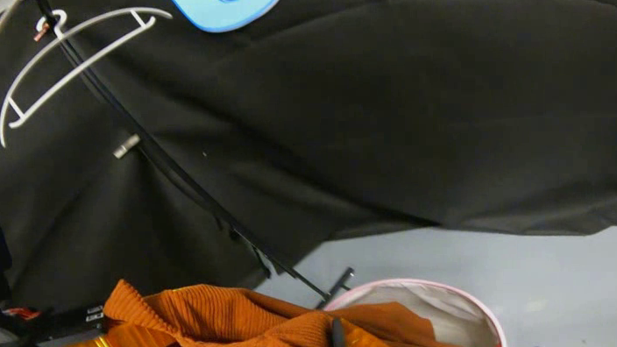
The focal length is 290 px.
the spot at pixel column 443, row 40 distance to camera (centimetres) = 43
farthest of the spot at pixel column 426, row 40 and the spot at pixel column 151, row 130 = spot at pixel column 151, row 130
the spot at pixel column 398, row 97 z distance from camera (centimetres) = 56
the spot at pixel column 437, row 159 depth value (centimetres) = 63
